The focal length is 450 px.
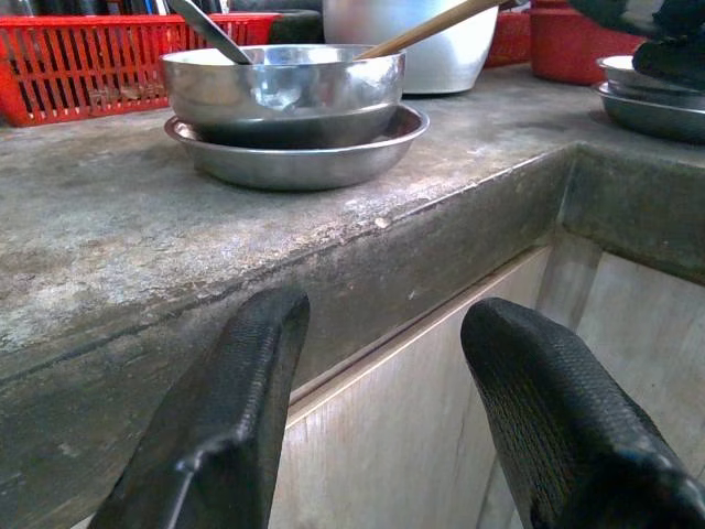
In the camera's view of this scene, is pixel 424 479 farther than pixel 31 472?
Yes

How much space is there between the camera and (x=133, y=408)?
0.524 ft

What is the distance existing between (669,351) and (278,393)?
16.35 inches

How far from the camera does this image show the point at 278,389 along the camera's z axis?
7.2cm

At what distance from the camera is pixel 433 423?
0.362 meters

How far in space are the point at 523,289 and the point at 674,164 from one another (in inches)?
5.55

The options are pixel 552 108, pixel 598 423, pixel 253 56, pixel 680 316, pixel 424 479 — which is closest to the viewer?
pixel 598 423

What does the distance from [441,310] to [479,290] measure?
0.153 feet

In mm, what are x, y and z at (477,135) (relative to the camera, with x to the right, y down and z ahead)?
(100, -104, 365)

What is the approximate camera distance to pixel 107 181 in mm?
266

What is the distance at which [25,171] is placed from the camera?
28.3cm

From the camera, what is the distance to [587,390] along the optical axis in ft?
0.206

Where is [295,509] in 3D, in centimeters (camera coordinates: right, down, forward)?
(-3.5, 14.7, 26.4)

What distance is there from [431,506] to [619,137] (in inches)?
15.20

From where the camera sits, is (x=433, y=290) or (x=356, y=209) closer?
(x=356, y=209)

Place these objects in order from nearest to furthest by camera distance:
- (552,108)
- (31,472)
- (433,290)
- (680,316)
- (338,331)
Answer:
(31,472)
(338,331)
(433,290)
(680,316)
(552,108)

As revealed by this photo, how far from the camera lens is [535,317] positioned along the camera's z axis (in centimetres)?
8.5

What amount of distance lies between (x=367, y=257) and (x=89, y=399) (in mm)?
128

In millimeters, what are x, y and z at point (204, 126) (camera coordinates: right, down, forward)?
(-79, -71, 235)

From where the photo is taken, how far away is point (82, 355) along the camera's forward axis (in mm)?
140

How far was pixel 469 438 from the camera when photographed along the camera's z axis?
0.446 m

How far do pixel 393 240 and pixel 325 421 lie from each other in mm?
108
